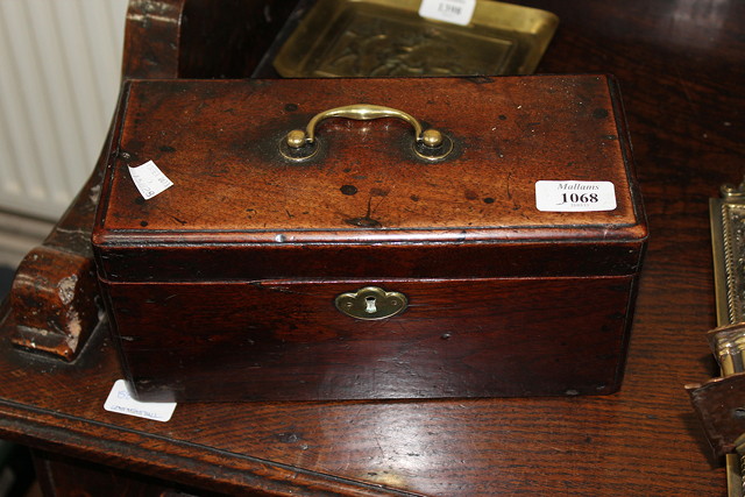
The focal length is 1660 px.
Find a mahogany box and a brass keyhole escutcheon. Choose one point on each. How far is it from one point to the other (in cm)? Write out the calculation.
Mahogany box: pixel (373, 238), depth ≈ 78.0 cm
Brass keyhole escutcheon: pixel (371, 303), depth ≈ 81.2 cm
Offset in the image plane ≈ 3.2 cm
Depth offset = 81.2 − 78.0 = 3.2 cm
Straight-line distance = √(offset in the image plane² + depth offset²) = √(3.2² + 3.2²) = 4.5 cm
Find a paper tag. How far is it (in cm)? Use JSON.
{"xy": [575, 196], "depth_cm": 79.5}
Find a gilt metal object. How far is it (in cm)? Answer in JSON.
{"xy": [366, 113], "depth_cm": 82.0}
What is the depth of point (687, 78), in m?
1.003
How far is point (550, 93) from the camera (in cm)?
85.2
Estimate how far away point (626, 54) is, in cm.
101.6
